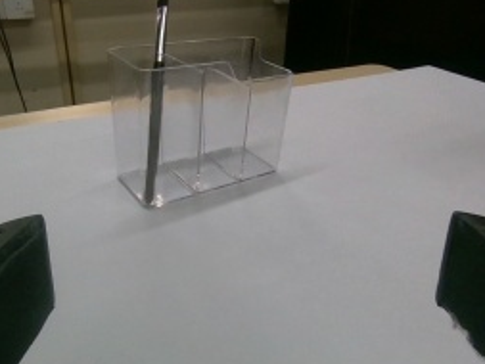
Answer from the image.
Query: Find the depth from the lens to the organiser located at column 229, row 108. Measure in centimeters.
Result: 29.2 cm
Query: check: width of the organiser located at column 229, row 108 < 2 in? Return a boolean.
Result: false
